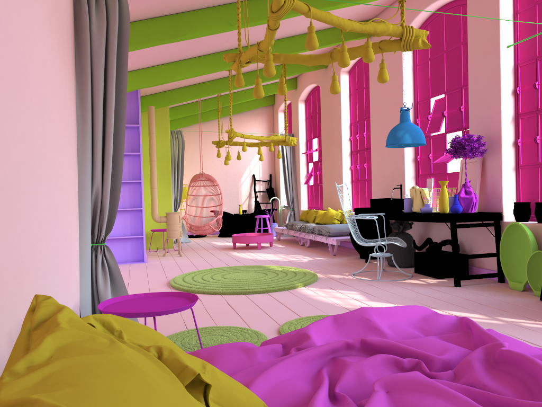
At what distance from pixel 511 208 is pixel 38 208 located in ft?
16.9

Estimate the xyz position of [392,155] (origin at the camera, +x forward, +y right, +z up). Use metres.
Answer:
(7.75, 2.01, 0.89)

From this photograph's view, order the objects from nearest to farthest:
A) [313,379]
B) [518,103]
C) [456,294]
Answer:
[313,379] < [456,294] < [518,103]

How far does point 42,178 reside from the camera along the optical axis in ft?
6.81

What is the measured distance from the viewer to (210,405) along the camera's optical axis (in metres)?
1.29

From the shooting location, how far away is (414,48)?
156 inches

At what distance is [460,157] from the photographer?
553 centimetres

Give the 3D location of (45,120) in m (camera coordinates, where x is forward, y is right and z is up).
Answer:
(2.22, -1.06, 0.42)

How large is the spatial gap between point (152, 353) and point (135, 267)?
257 inches

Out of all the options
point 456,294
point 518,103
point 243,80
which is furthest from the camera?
point 518,103

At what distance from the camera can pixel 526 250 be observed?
16.7ft

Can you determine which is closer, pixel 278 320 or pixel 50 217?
pixel 50 217

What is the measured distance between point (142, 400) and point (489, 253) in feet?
17.5

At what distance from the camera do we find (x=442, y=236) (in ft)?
21.5

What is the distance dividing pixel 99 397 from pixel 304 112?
11.8 metres

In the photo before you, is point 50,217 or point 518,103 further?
point 518,103

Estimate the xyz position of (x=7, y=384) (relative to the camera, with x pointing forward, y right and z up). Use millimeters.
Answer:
(785, -441, -293)

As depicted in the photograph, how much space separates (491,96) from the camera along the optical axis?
5.57 meters

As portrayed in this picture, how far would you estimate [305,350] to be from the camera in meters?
1.98

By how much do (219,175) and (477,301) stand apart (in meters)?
10.1

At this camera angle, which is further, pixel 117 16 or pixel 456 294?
pixel 456 294

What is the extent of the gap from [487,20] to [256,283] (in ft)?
13.6

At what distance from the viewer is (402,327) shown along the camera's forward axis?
7.79 feet
